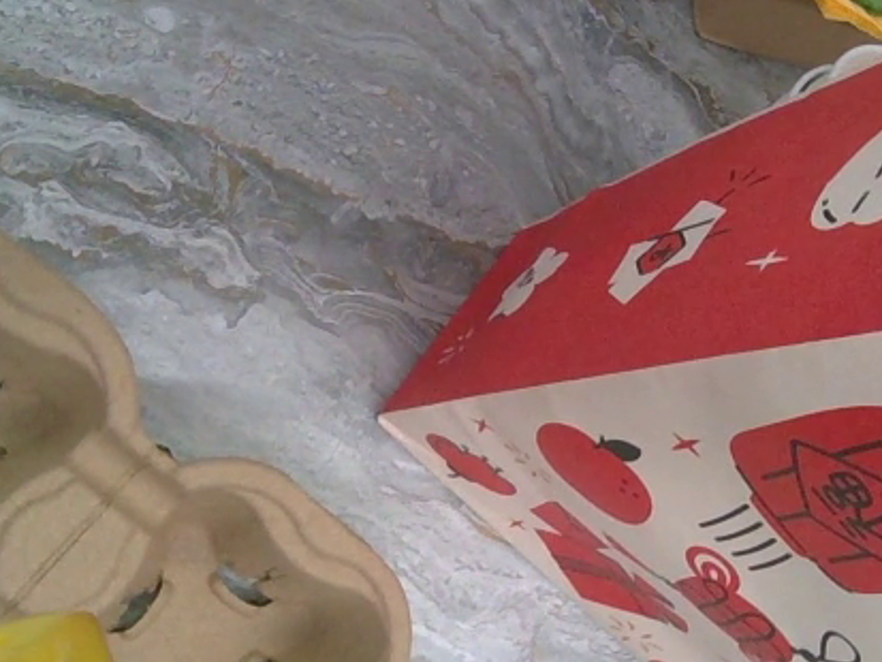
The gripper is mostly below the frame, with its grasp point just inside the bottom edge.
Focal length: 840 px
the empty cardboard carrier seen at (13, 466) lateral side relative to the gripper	left
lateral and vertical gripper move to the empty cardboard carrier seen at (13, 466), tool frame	left 14.7 cm, down 6.5 cm
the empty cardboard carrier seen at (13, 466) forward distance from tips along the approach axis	13.0 cm
